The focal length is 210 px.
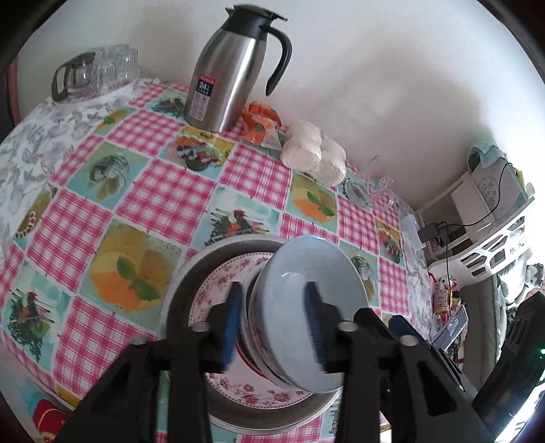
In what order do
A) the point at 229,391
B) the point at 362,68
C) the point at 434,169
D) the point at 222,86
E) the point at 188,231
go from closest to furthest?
the point at 229,391 < the point at 188,231 < the point at 222,86 < the point at 362,68 < the point at 434,169

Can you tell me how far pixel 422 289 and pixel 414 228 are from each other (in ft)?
0.624

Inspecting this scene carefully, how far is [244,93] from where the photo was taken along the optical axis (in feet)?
1.127

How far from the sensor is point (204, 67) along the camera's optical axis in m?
0.272

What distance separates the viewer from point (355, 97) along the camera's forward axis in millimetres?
444

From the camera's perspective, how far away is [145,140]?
30.3 centimetres

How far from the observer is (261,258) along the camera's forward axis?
246mm

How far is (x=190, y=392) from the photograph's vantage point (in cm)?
4.6

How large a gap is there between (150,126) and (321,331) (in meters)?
0.437

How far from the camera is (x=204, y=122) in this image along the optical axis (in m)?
0.366

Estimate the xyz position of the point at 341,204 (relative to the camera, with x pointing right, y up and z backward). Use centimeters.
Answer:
(15.7, 6.7, -44.9)

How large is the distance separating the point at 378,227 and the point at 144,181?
518mm

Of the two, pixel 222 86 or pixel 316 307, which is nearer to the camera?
pixel 316 307

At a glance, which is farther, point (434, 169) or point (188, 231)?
point (434, 169)

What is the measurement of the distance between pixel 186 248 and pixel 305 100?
489 mm

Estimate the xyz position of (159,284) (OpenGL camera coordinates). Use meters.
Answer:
(-0.139, -0.061, -0.227)

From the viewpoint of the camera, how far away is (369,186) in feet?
1.450
